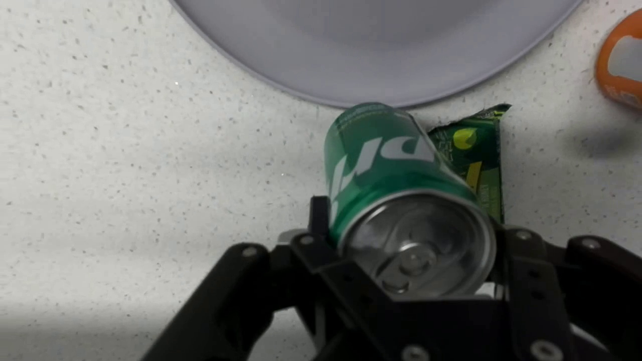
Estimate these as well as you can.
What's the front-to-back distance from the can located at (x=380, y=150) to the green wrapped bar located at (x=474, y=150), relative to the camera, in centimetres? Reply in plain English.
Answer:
Roughly 8.2 cm.
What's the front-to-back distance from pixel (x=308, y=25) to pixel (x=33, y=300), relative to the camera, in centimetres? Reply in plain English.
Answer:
Roughly 9.1 cm.
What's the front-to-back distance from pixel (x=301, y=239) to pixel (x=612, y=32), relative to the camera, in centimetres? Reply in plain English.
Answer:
Roughly 9.2 cm.
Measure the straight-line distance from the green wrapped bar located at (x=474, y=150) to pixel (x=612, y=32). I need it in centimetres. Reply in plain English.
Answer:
They're about 10.3 cm apart.
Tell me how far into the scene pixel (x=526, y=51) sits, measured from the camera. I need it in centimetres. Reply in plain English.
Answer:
About 20.7 cm from the camera.
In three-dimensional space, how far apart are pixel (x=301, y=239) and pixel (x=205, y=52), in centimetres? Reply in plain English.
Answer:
I get 14.9 cm.
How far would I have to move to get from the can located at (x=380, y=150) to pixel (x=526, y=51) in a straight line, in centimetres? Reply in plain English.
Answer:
I get 12.5 cm.
